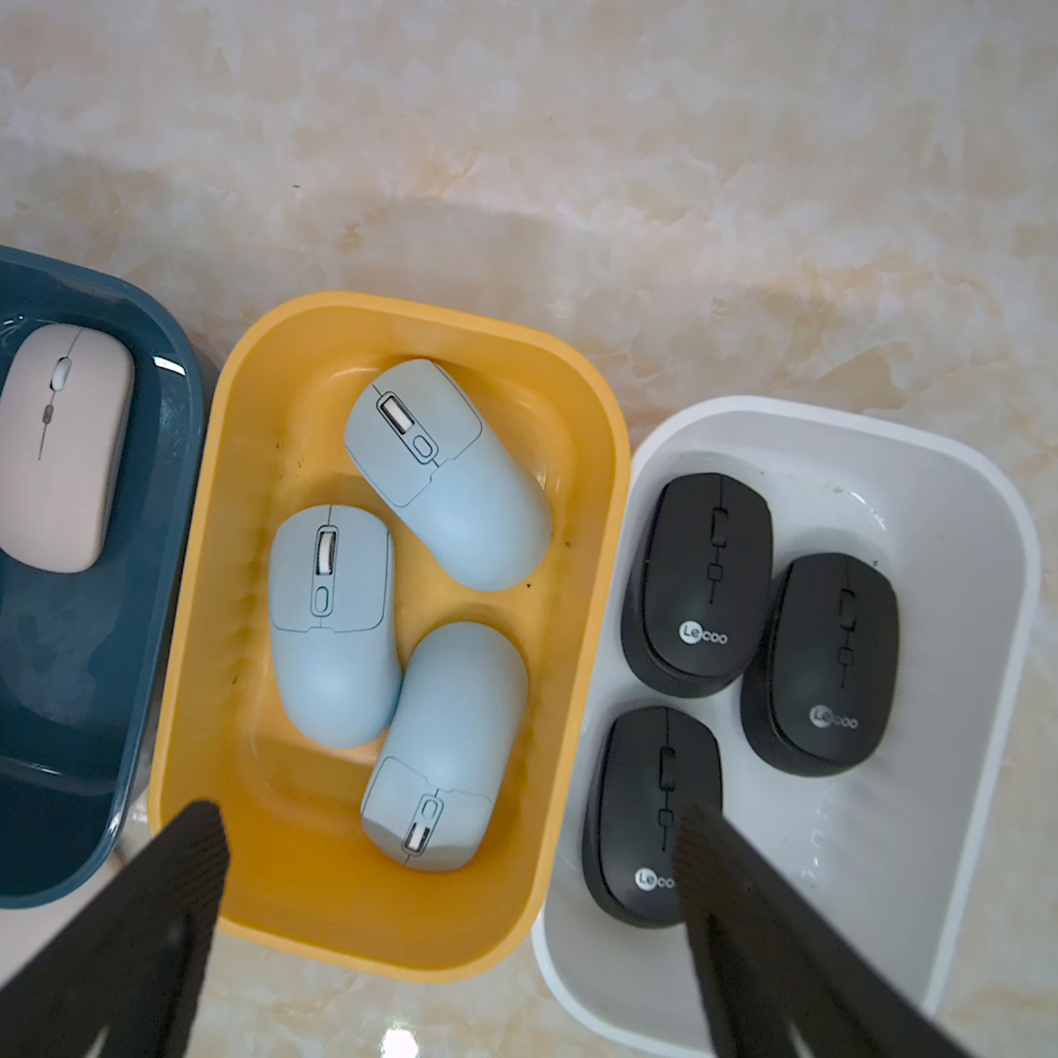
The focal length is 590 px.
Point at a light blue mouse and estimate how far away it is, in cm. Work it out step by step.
Location: (331, 556)
Edge pixels: (270, 630), (393, 623)
Size in pixels = √((393 - 270)² + (630 - 623)²) = 123 px
Actual size ≈ 5.4 cm
Distance = focal length × actual size / size in pixels = 590 × 5.4 / 123 = 25.9 cm
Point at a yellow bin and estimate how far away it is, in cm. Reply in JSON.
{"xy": [319, 897], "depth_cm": 25.9}
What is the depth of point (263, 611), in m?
0.29
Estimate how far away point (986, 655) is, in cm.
23.4
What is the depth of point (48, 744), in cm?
29.6
